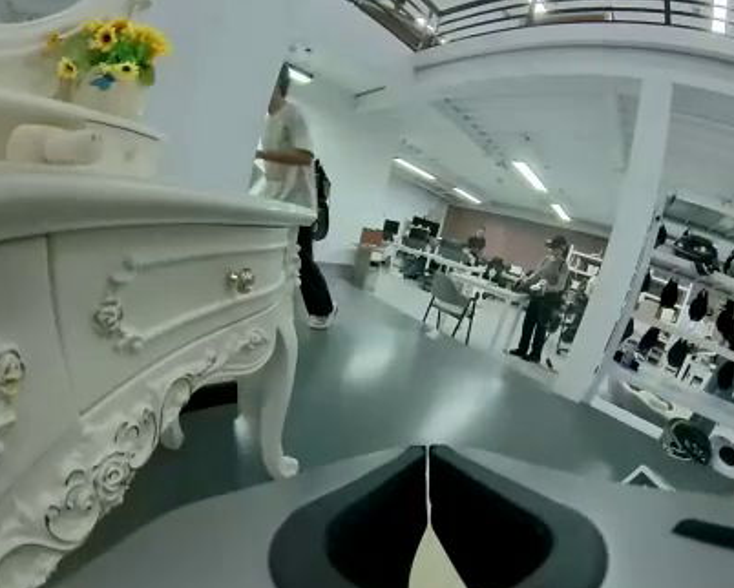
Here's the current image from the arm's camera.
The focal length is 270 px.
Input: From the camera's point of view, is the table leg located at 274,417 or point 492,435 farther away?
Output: Point 492,435.
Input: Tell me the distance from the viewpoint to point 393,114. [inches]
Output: About 157.4 inches.
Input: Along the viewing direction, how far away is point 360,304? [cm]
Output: About 285.6 centimeters.
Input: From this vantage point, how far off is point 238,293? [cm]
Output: About 33.6 centimeters.
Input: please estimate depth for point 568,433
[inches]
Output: About 43.4 inches.
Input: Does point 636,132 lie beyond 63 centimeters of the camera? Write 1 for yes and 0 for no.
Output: 1
